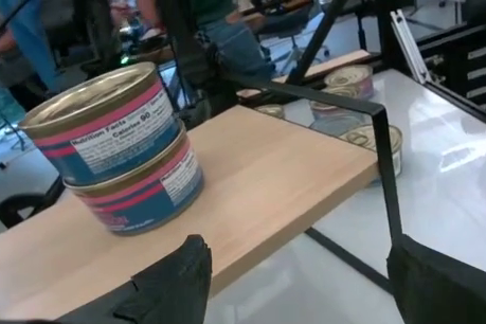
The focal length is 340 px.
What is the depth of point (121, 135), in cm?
18.9
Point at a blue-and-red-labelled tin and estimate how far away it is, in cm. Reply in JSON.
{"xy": [105, 126], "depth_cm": 18.3}
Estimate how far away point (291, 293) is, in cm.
34.6
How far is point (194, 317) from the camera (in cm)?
8.7
